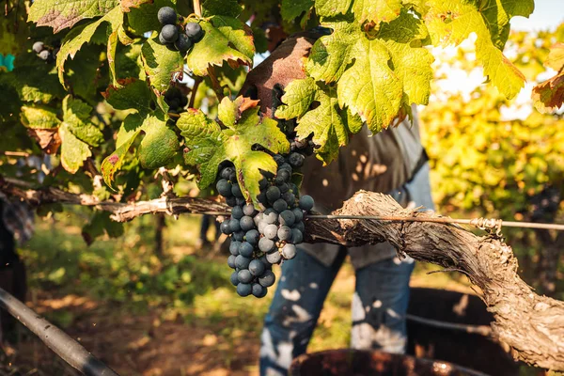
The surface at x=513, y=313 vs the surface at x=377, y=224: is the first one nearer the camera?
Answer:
yes
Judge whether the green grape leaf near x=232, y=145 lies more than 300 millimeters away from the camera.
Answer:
yes
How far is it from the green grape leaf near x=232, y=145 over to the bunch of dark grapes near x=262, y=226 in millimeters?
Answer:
about 84 millimeters
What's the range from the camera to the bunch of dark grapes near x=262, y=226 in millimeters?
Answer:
about 676 millimeters
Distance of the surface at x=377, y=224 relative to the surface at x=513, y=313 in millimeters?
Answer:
about 158 millimeters
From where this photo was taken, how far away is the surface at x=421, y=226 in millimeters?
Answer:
about 672 millimeters
